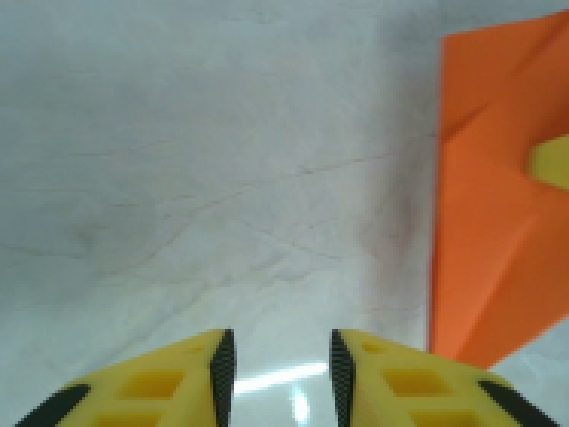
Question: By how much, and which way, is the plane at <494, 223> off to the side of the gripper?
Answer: 0.100 meters right, roughly.

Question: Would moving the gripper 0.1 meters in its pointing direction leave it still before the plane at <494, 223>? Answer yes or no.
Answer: no

